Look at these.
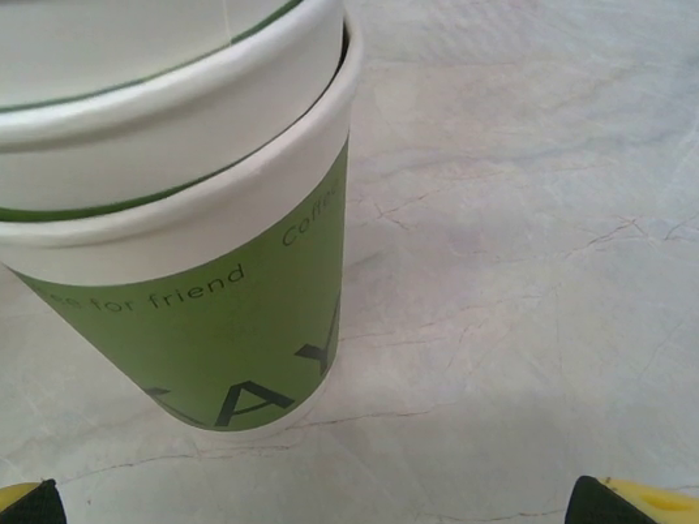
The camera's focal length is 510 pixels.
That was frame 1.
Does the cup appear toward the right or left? left
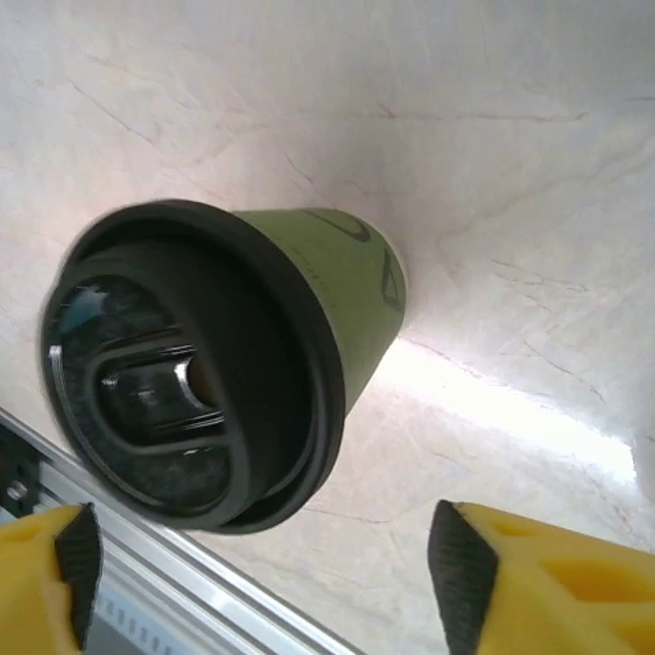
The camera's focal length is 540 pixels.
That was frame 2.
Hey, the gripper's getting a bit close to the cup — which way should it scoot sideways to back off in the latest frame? right
